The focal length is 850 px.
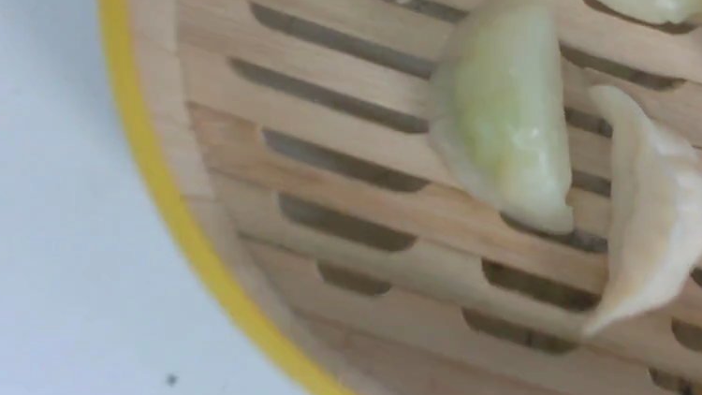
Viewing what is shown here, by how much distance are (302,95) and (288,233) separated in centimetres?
3.5

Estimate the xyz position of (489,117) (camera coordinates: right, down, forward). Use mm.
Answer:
(35, -20, 212)

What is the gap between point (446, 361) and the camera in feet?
0.692

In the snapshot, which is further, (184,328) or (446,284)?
(184,328)

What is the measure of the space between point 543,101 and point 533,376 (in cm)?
6.9

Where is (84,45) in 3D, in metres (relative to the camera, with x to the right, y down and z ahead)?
(-0.074, -0.042, 0.255)

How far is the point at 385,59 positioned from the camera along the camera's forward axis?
0.217 meters

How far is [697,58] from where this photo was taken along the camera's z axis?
8.14 inches

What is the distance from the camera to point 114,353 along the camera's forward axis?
256 mm

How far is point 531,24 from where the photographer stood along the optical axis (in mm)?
212

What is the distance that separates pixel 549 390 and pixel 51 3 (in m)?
0.175

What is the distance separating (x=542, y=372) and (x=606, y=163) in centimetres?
5.5

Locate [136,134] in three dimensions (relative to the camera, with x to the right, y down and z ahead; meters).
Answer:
(-0.045, -0.013, 0.188)

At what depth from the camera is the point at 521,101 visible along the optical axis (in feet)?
0.693

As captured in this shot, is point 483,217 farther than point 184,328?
No

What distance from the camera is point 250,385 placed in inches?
9.89

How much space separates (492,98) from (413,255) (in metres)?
0.044

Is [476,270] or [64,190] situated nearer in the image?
[476,270]

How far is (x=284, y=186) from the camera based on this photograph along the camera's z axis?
218mm

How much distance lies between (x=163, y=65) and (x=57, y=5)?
0.069 metres

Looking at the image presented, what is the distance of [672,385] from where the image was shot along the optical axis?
200mm
